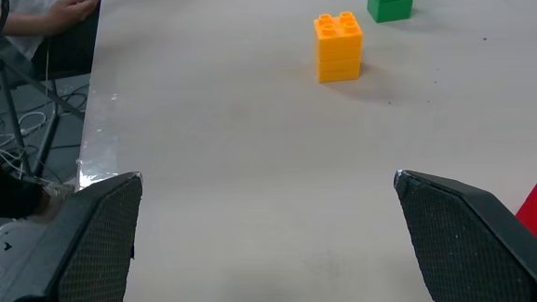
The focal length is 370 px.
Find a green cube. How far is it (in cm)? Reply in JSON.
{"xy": [393, 10], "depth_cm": 32.3}
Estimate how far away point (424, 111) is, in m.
0.240
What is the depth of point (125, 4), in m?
0.445
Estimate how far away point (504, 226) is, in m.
0.066
